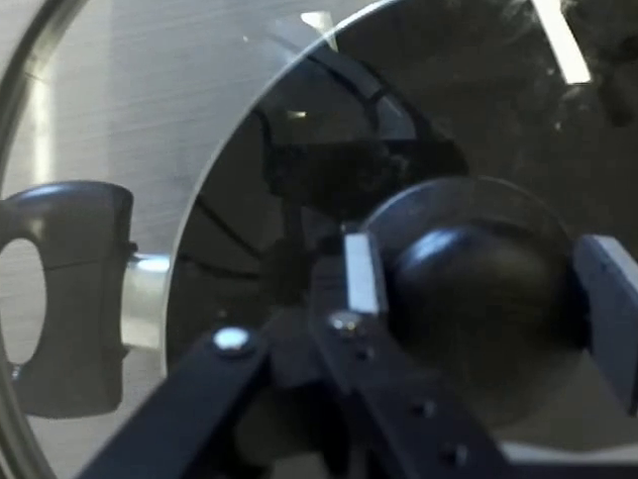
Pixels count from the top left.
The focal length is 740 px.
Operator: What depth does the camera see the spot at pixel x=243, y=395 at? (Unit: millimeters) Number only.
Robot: 107
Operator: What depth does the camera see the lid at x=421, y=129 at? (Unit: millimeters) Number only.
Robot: 206
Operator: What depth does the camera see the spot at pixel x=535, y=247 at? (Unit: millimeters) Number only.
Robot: 161
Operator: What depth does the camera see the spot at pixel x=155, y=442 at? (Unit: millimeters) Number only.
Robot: 97
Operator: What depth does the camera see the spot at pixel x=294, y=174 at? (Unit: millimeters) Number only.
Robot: 208
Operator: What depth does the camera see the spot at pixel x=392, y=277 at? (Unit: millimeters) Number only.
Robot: 162
